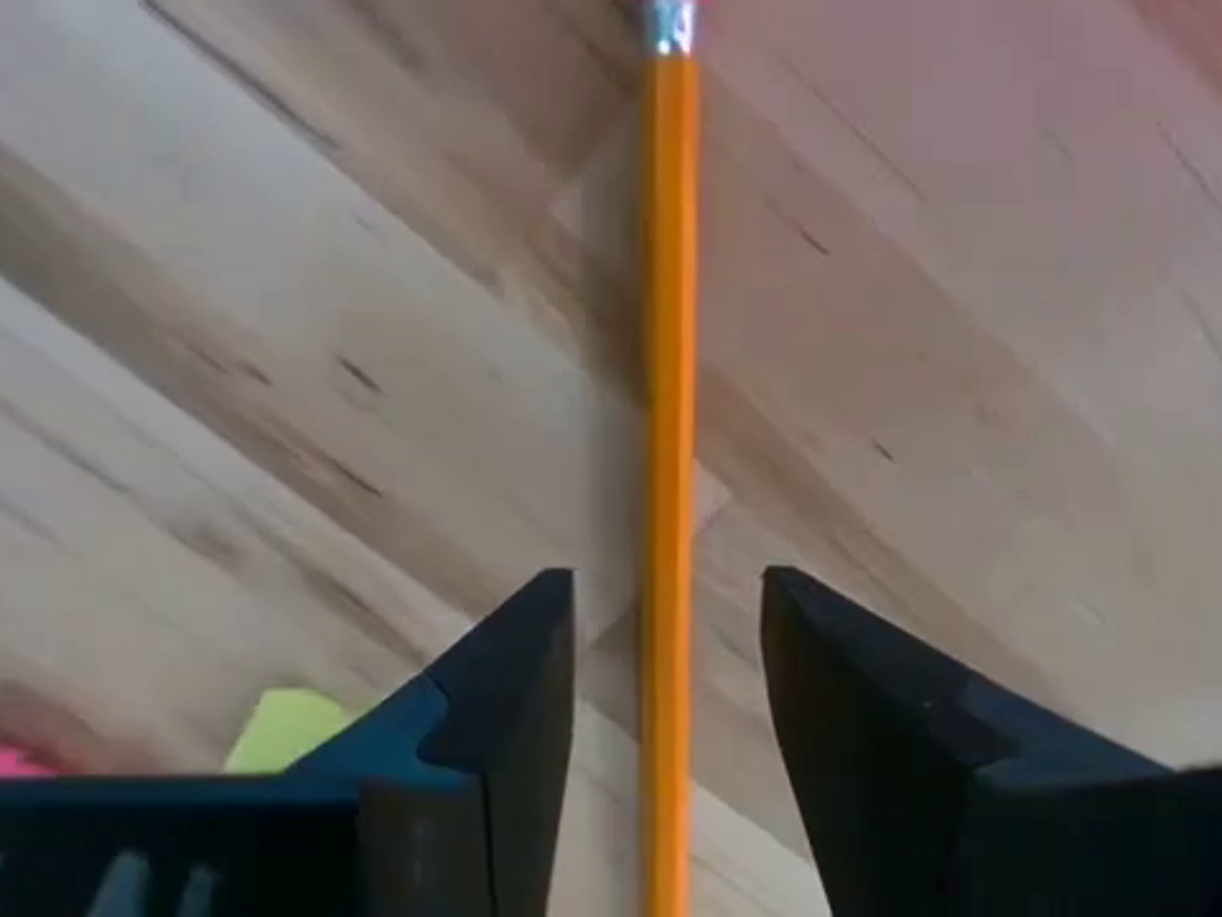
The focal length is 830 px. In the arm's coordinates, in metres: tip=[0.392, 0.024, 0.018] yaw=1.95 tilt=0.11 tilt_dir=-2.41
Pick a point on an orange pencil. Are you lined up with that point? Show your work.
Orange pencil: at (668, 383)
Going straight down, the gripper lands at: (677, 552)
Offset right in the image ~ -0.003 m
Offset up in the image ~ 0.026 m
Image right, in the arm's axes = (cos(yaw), sin(yaw)) = (cos(1.95), sin(1.95)) = (-0.370, 0.929)
Image up, in the arm's axes = (-sin(yaw), cos(yaw)) = (-0.929, -0.370)
Move = offset right * image right + offset up * image up = -0.003 * (-0.370, 0.929) + 0.026 * (-0.929, -0.370) = (-0.023, -0.012) m
Target = tip + move = (0.392, 0.024) + (-0.023, -0.012) = (0.369, 0.012) m
Length of the move = sqrt((-0.023)**2 + (-0.012)**2) = 0.026 m
Lined up (within 0.02 m)? 0.026 >= 0.02, so no
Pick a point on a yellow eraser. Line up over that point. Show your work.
Yellow eraser: at (294, 727)
Going straight down, the gripper lands at: (677, 552)
Offset right in the image ~ -0.063 m
Offset up in the image ~ -0.032 m
Image right, in the arm's axes = (cos(yaw), sin(yaw)) = (cos(1.95), sin(1.95)) = (-0.370, 0.929)
Image up, in the arm's axes = (-sin(yaw), cos(yaw)) = (-0.929, -0.370)
Move = offset right * image right + offset up * image up = -0.063 * (-0.370, 0.929) + (-0.032) * (-0.929, -0.370) = (0.053, -0.047) m
Target = tip + move = (0.392, 0.024) + (0.053, -0.047) = (0.445, -0.023) m
Length of the move = sqrt(0.053**2 + (-0.047)**2) = 0.071 m
Lined up to begin with (within 0.02 m)? 0.071 >= 0.02, so no
